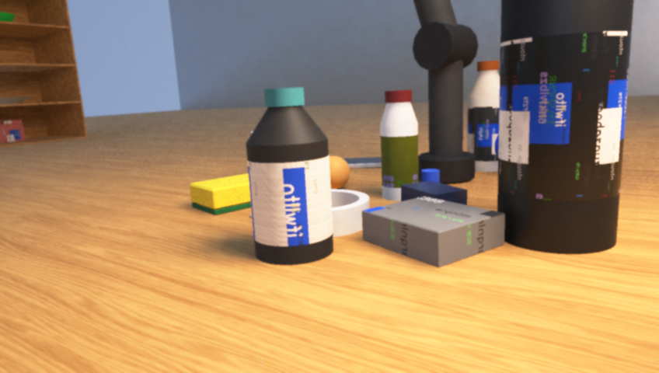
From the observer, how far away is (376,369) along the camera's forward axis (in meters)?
0.216

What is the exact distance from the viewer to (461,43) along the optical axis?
0.585 meters

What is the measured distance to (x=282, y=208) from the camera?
0.344 metres

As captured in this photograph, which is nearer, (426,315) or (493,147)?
(426,315)

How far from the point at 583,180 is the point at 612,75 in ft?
0.241

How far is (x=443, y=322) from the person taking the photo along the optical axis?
0.256m

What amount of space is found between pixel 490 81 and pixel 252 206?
0.451 m

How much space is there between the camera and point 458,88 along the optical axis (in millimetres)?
605

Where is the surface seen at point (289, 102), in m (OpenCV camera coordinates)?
(-0.029, -0.062, 0.347)

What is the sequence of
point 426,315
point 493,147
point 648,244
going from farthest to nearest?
1. point 493,147
2. point 648,244
3. point 426,315

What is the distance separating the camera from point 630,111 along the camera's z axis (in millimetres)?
1713

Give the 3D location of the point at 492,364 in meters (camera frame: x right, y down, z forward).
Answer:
(0.074, 0.081, 0.215)

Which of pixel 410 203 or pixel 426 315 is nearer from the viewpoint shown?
pixel 426 315

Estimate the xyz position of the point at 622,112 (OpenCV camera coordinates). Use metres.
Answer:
(0.208, -0.053, 0.336)

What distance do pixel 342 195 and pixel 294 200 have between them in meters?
0.148

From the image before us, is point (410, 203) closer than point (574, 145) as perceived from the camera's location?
No

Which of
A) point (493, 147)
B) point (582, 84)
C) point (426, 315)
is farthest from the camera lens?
point (493, 147)

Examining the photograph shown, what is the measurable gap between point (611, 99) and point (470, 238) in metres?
0.135

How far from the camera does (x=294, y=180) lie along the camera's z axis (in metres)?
0.341

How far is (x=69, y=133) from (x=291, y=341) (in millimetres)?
1906

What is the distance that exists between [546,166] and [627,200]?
212 millimetres

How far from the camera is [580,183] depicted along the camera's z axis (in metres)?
0.335

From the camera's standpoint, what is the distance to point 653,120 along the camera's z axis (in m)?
1.344
